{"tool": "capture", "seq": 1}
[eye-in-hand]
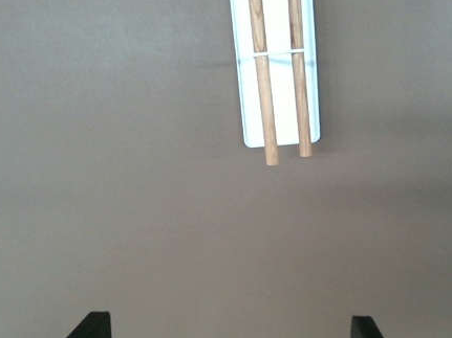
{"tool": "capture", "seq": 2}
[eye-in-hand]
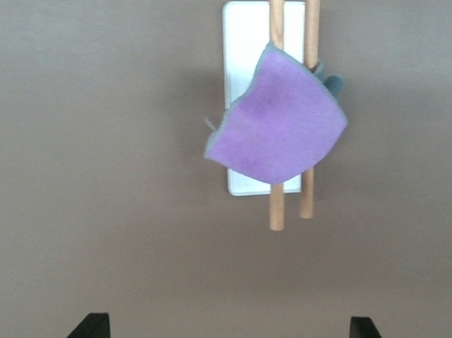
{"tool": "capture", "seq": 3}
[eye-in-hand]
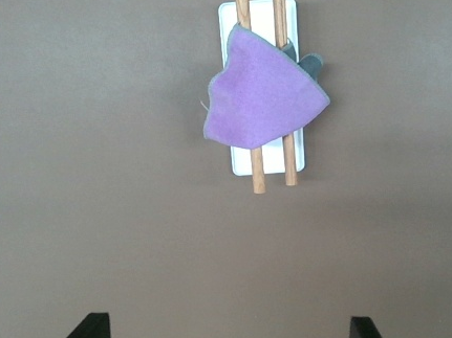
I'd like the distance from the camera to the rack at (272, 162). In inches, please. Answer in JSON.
{"value_in": 23.1}

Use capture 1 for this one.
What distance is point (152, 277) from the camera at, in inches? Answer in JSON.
{"value_in": 25.6}

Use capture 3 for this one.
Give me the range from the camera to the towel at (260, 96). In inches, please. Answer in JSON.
{"value_in": 18.0}

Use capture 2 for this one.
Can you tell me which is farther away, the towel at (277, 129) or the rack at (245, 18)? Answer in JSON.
{"value": "rack"}

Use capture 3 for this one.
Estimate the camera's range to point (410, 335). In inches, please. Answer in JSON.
{"value_in": 25.0}

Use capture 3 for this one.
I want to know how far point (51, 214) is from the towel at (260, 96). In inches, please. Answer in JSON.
{"value_in": 15.4}

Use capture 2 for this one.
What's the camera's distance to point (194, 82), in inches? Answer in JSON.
{"value_in": 20.0}

